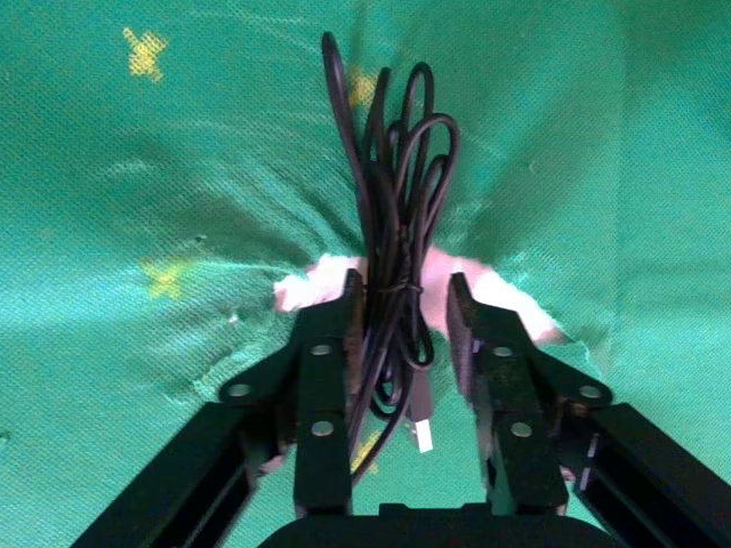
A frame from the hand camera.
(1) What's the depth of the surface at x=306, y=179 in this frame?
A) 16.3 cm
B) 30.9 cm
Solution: A)
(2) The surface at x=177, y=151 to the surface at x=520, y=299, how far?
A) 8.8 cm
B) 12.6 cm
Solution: B)
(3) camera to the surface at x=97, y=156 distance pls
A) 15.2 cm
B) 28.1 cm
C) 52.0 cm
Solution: A)
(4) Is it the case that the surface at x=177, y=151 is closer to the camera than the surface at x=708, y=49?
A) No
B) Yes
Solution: B)
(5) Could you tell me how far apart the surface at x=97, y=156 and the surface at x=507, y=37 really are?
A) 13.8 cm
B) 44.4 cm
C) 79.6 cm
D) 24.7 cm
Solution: A)
